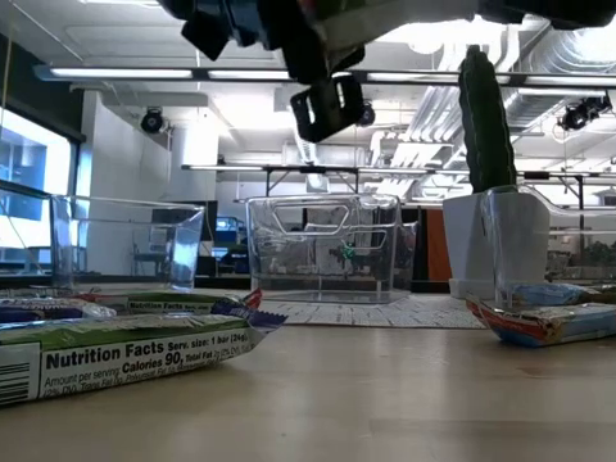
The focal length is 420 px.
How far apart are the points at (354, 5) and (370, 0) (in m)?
0.012
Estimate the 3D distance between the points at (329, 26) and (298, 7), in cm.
2.3
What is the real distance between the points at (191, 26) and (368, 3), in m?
0.146
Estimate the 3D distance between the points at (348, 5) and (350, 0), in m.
0.004
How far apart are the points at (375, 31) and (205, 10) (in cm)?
17.3
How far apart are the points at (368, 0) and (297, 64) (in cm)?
9.3
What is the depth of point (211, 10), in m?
0.321
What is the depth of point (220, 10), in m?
0.310
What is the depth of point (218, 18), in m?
0.319
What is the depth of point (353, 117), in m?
0.324
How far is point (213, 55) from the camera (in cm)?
36.3
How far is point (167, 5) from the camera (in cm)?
36.5
